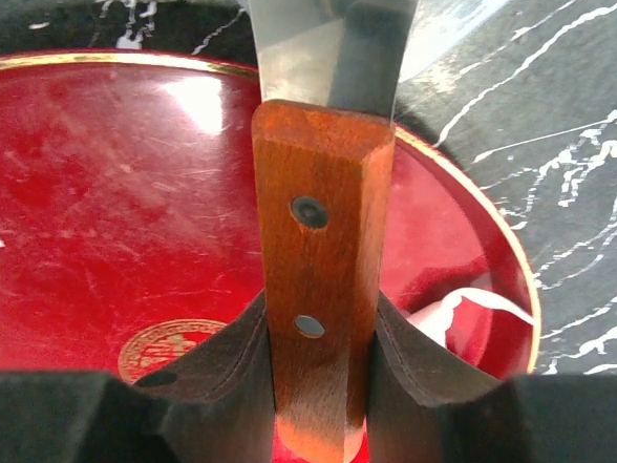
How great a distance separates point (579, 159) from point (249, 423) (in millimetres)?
153

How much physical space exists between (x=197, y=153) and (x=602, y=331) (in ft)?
0.714

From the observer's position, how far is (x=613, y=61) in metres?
0.144

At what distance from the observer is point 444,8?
13.2cm

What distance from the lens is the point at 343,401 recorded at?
10.8 cm

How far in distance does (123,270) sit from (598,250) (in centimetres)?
20.0

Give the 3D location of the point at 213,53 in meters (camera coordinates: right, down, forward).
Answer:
(-0.028, -0.053, 0.137)

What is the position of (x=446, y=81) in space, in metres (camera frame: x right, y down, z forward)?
(0.045, -0.049, 0.145)

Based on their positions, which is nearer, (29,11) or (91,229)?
(29,11)

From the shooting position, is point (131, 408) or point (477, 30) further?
point (477, 30)

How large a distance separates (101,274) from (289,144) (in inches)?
5.09

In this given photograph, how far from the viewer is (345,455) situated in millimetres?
119

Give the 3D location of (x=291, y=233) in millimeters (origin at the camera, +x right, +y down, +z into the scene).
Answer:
(-3, 0, 91)

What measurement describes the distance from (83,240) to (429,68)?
0.135m

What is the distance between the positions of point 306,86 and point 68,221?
0.119 m

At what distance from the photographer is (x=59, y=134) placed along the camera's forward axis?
0.146 m

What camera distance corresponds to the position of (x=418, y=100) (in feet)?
0.488

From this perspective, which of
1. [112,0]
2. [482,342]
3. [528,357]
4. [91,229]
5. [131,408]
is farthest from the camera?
[482,342]

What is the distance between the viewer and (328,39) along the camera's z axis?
0.259ft

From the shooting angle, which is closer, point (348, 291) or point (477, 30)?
point (348, 291)

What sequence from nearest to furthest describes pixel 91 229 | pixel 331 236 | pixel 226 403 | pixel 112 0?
pixel 226 403 → pixel 331 236 → pixel 112 0 → pixel 91 229

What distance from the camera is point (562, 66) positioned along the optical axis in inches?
5.68

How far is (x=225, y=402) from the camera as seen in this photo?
0.205ft
